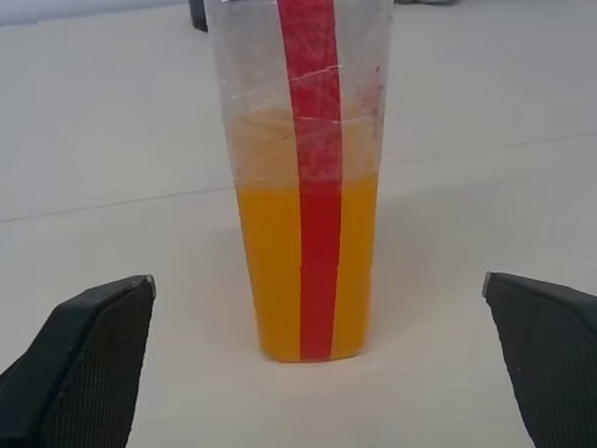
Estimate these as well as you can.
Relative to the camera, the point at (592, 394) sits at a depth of 0.070 meters.
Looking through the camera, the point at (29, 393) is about 0.058 meters away.
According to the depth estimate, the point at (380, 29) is 0.132 meters from the camera.
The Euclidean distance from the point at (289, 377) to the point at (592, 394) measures 0.129 meters.
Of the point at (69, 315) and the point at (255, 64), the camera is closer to the point at (69, 315).
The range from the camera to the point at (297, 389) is 0.182 meters.
